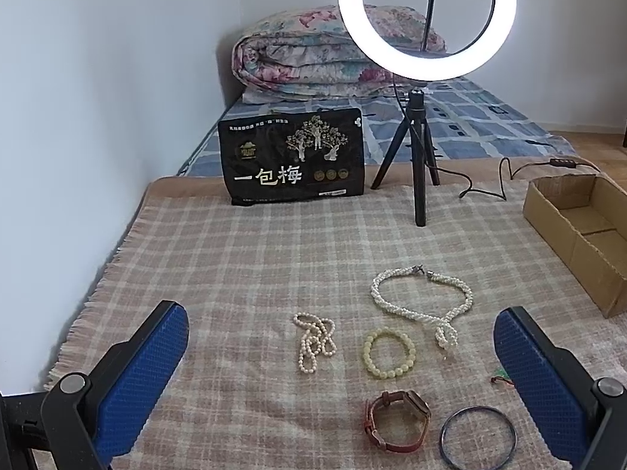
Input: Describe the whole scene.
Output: Beaded jewelry, a watch with a reddish-brown strap and a dark bangle lie on a beige and pink plaid cloth in front of a gripper. Behind them are a black bag with Chinese writing and a lit ring light on a tripod, with an open cardboard box to the right. Folded floral bedding sits at the back on a blue patterned cover, next to a white wall.
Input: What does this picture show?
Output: A two-fingered gripper with blue pads faces several pieces of jewelry and a watch laid out on a plaid cloth, with a ring light, a black printed bag and a cardboard box nearby.
Input: How long is it, the black printed bag at (292, 162), in millimeters? Answer in JSON.
Output: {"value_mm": 234}
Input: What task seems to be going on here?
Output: Possibly picking up or sorting jewelry.
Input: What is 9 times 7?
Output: 9 times 7 is 63.
